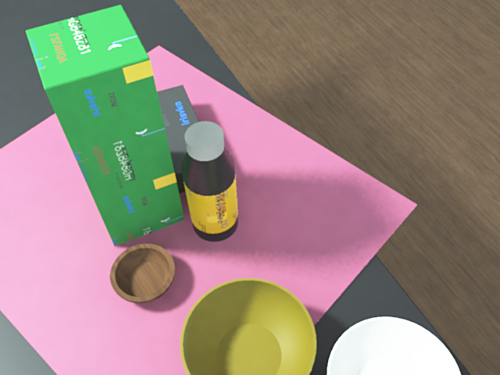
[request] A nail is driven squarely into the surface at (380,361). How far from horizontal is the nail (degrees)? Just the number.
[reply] 89
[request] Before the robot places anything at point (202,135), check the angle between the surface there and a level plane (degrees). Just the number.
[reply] 0
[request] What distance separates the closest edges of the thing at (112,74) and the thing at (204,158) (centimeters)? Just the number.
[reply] 0.8
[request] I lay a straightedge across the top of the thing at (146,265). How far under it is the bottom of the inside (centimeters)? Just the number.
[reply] 1.4
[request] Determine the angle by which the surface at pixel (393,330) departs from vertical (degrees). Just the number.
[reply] 40
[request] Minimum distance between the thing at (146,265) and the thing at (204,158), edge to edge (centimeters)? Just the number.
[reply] 3.5
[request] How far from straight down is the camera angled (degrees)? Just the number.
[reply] 37
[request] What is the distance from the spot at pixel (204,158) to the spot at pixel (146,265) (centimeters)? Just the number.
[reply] 12.9
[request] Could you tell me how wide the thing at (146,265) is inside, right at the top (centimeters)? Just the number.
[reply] 4.7
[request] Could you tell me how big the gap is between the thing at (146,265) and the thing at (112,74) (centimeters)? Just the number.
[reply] 1.7
